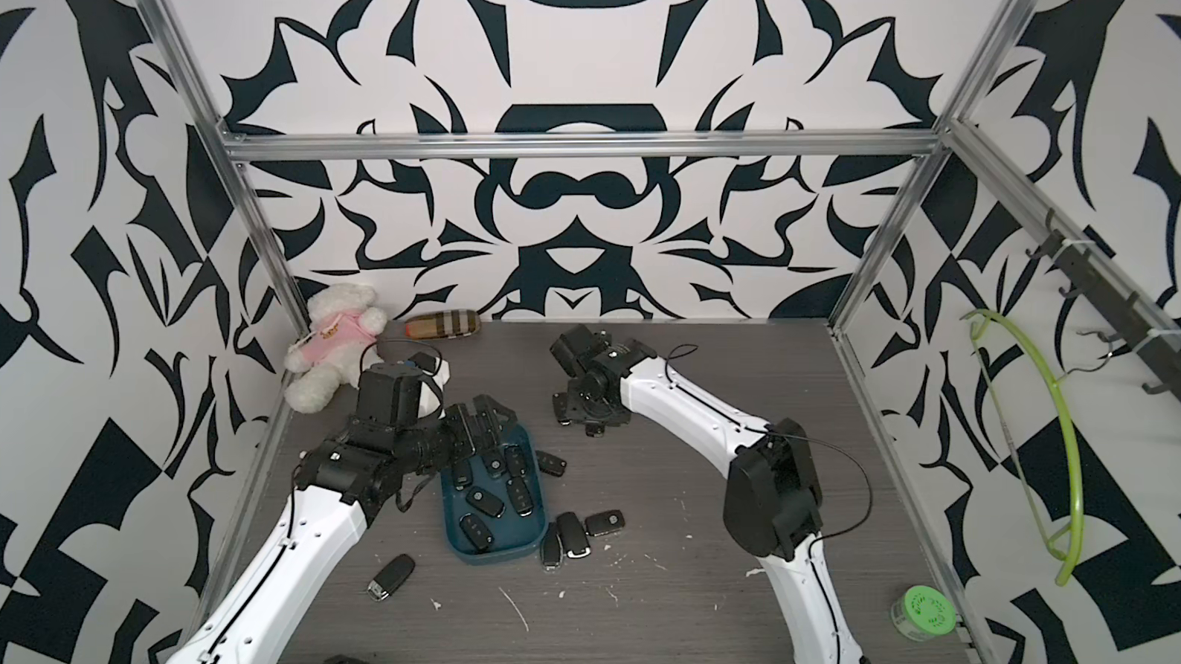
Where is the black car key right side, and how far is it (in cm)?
(519, 487), 96.0 cm
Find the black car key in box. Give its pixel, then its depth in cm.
(517, 469), 98.0 cm
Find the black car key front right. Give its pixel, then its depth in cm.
(610, 522), 92.4 cm
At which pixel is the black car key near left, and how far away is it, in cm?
(396, 575), 87.0 cm
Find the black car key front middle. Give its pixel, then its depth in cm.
(576, 543), 90.2 cm
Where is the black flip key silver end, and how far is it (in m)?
(551, 554), 0.895 m
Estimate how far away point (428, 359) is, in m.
0.721
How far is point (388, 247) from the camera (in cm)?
111.7
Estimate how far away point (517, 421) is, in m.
0.743
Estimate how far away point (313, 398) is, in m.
0.992
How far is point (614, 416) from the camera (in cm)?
87.6
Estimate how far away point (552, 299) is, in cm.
122.2
